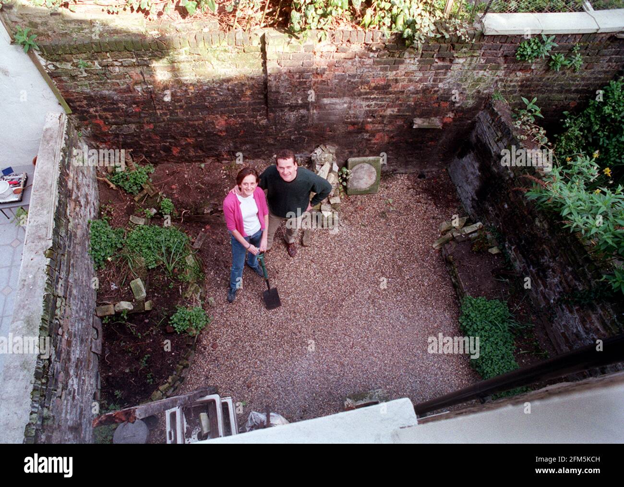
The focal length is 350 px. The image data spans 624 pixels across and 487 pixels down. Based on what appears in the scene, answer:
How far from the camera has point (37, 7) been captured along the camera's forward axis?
14.3ft

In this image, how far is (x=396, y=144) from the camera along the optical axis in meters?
6.51

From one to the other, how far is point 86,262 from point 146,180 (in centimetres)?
168

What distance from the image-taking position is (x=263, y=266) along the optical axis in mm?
5172

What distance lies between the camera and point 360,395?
461 centimetres

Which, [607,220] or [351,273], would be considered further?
[351,273]

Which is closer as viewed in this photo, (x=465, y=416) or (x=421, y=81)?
(x=465, y=416)

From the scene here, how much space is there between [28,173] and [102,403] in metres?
4.14

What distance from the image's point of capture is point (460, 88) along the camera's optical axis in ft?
19.0

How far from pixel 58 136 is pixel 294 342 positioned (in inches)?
173

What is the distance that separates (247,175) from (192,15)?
2.77 m

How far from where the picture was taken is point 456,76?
563 cm

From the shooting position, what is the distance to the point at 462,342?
5.22 meters

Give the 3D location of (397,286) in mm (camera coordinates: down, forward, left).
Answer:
(706, 5754, -1385)

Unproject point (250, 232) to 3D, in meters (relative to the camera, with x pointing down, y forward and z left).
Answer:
(-0.14, 4.61, 0.80)

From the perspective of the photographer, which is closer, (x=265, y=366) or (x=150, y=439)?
(x=150, y=439)

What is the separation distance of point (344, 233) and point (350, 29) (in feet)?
10.2

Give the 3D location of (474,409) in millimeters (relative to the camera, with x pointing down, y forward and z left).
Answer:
(1072, 2281, -1044)

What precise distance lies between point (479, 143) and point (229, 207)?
15.2ft

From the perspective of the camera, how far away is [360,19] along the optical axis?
5070 millimetres

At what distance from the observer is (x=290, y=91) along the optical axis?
551 cm

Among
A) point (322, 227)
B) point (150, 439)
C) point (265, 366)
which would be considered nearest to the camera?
point (150, 439)

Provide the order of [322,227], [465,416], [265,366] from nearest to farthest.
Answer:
[465,416] < [265,366] < [322,227]
